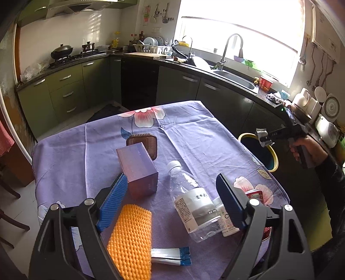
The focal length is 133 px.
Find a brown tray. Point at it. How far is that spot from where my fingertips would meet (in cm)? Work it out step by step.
Where the fingertips would meet: pixel (170, 175), depth ≈ 13.1 cm
Brown tray: pixel (146, 140), depth ≈ 29.2 cm
Ahead = object depth - fingertip depth = 29.2 - 13.1 = 16.1 cm
Right of the fingertips ≈ -5.4 cm
Down from the fingertips ≈ -3.7 cm
Straight-line distance = sqrt(ahead^2 + right^2 + down^2) = sqrt(16.1^2 + (-5.4)^2 + (-3.7)^2) = 17.4 cm
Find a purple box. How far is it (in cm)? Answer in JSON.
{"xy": [137, 169], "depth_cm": 20.8}
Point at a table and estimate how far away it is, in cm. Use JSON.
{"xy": [90, 151], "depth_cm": 30.5}
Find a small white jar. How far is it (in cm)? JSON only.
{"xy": [224, 217], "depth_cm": 20.0}
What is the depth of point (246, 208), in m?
0.069
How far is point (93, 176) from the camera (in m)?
0.257
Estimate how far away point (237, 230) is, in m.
0.174
